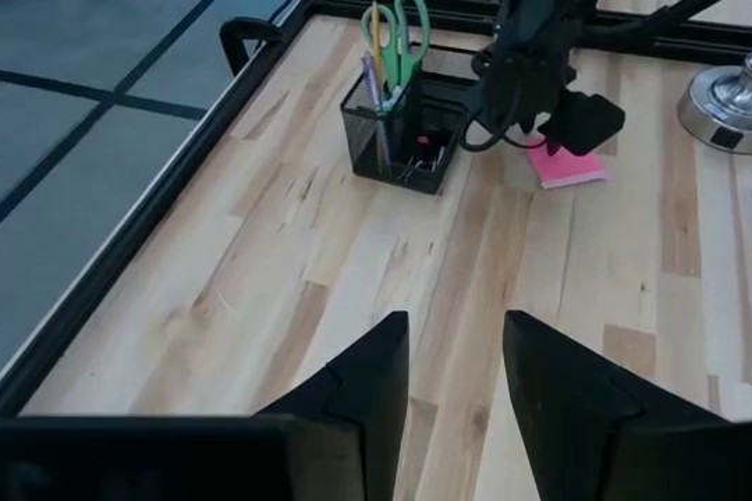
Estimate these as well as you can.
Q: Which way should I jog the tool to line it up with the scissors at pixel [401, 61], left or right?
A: Left.
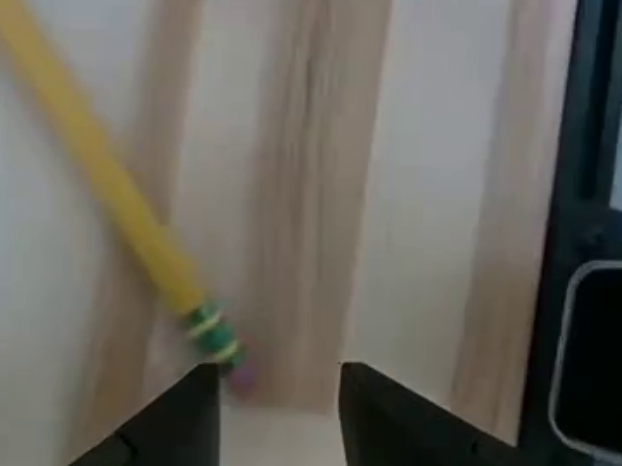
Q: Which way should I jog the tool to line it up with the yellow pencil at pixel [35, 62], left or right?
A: Left.
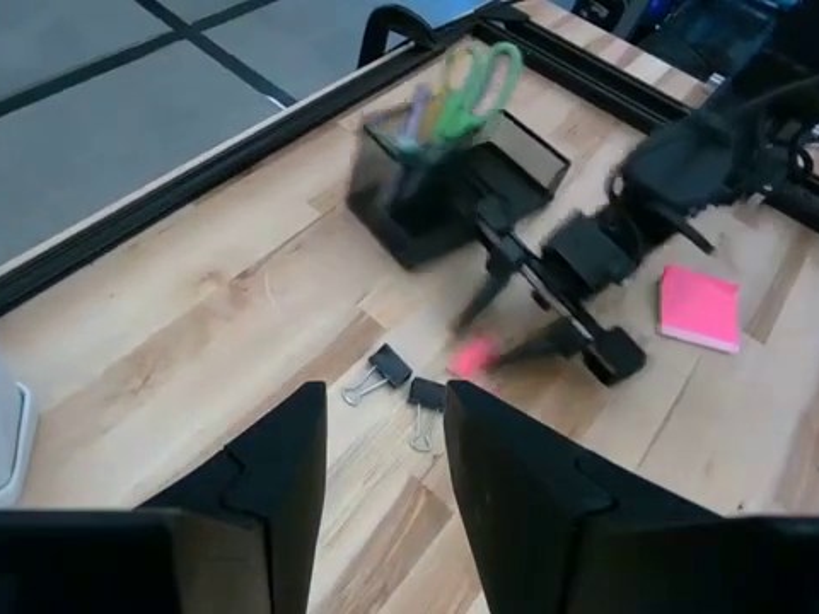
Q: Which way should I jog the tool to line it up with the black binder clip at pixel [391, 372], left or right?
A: Right.
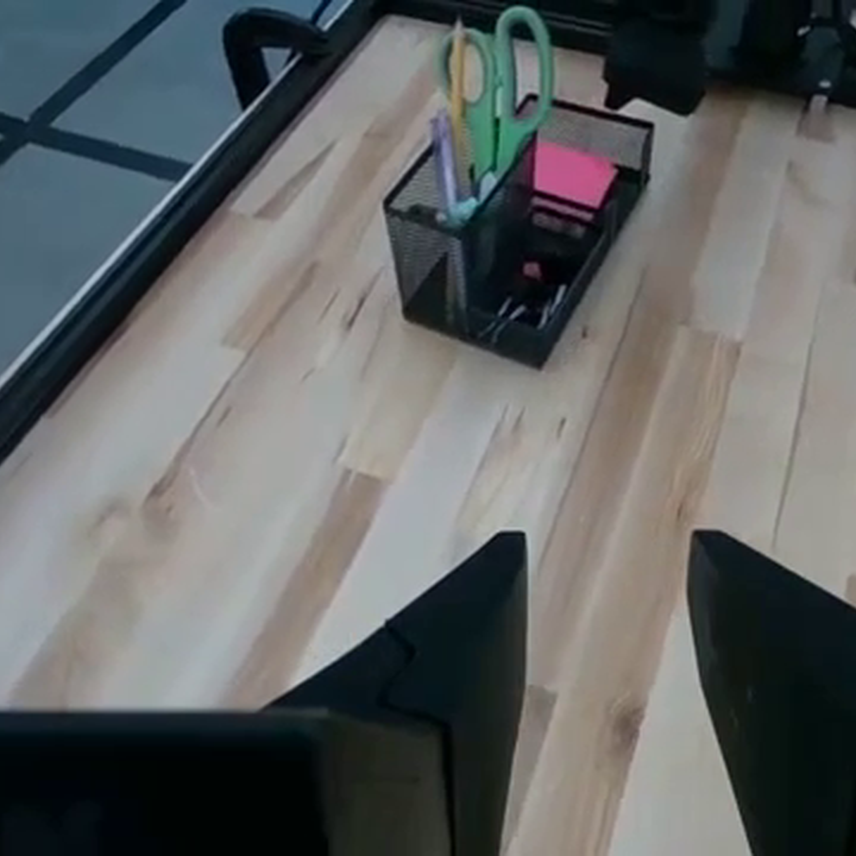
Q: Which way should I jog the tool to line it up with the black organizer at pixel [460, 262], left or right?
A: Left.
